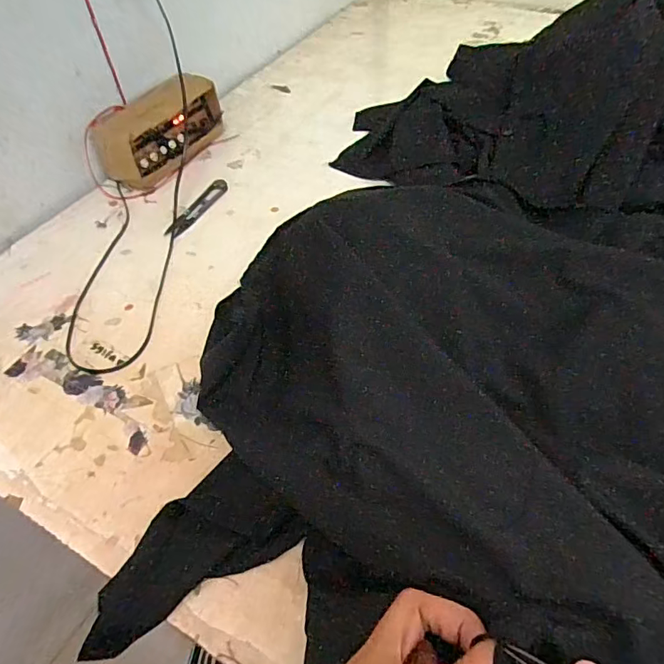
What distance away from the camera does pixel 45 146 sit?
1.949 ft

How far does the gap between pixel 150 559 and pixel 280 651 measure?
0.380 ft

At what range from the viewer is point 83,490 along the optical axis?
40.0cm

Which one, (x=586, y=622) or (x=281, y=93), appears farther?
(x=281, y=93)

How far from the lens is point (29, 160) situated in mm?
582

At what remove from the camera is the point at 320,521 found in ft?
1.150

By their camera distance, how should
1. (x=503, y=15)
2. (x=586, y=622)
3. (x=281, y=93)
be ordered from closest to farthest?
(x=586, y=622)
(x=281, y=93)
(x=503, y=15)

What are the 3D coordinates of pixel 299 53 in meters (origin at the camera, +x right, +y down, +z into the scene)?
(-0.061, -0.514, 0.894)

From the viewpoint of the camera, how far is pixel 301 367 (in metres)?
0.409

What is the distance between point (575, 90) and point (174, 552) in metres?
0.670

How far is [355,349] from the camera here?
1.326 feet

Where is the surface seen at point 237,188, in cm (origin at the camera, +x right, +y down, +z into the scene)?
(-12.6, -19.1, 64.7)

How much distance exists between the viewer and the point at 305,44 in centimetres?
91.9

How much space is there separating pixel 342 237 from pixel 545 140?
0.318 m

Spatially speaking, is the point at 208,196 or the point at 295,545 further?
the point at 208,196

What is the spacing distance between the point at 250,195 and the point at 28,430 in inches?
14.74

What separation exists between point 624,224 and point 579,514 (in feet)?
1.101

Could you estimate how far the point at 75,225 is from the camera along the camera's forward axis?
0.606 metres

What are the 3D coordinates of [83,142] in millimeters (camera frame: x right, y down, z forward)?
(-323, -246, 630)

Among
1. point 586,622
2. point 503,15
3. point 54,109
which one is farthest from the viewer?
point 503,15

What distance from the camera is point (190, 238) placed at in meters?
0.589

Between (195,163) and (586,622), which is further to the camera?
(195,163)

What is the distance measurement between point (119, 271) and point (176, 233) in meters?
0.083
